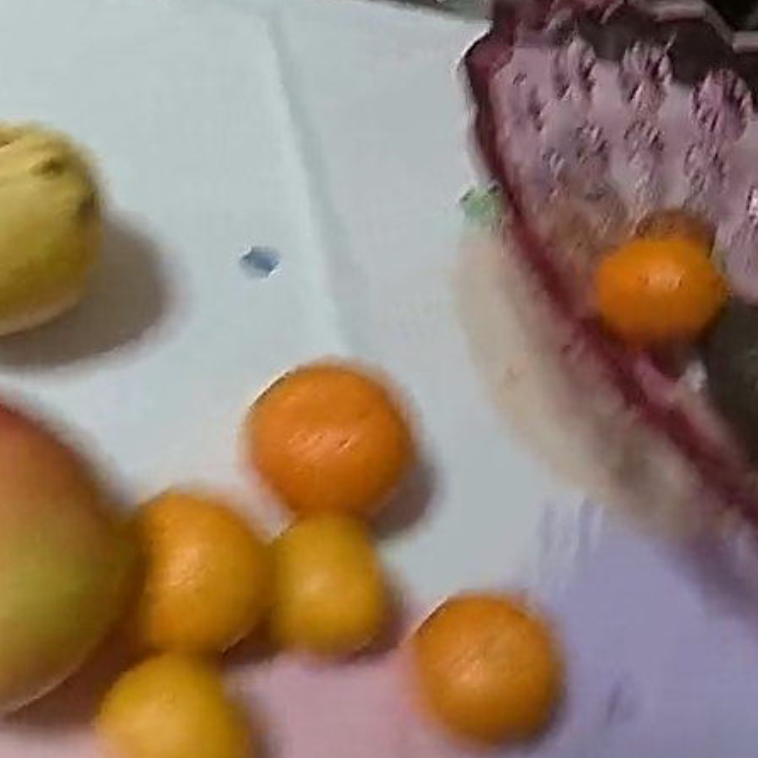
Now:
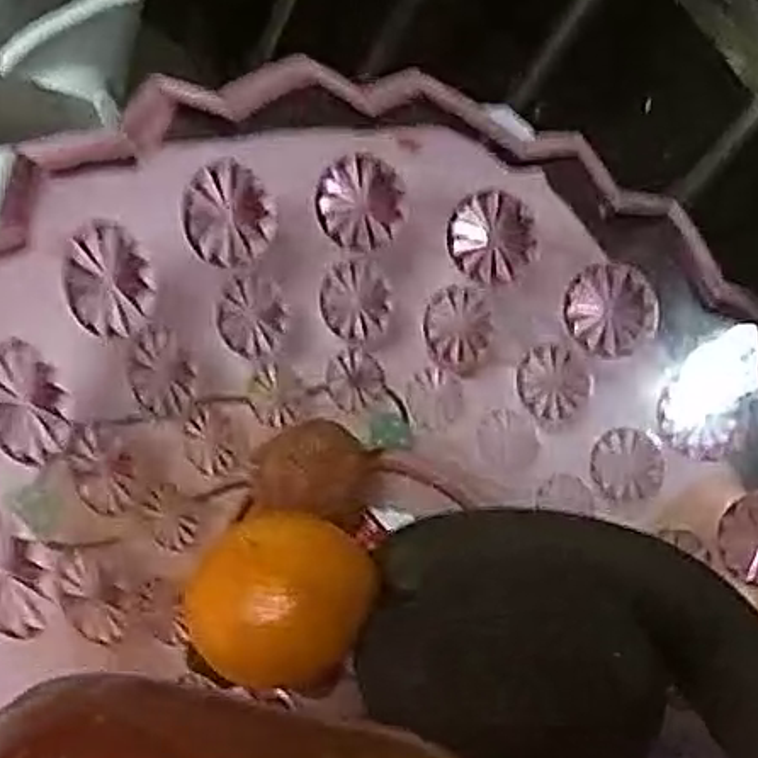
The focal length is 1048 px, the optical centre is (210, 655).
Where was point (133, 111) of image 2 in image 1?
out of view
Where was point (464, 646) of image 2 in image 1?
out of view
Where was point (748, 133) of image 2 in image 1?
out of view
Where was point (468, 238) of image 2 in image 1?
out of view
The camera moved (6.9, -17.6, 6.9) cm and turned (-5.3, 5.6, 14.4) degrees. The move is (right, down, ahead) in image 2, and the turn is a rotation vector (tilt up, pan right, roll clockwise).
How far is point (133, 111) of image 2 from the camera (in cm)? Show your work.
In image 1: out of view, so can't triangulate
Depth by eye ≈ 24.3 cm
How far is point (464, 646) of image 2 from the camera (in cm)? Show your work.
In image 1: out of view, so can't triangulate
Depth by eye ≈ 24.2 cm
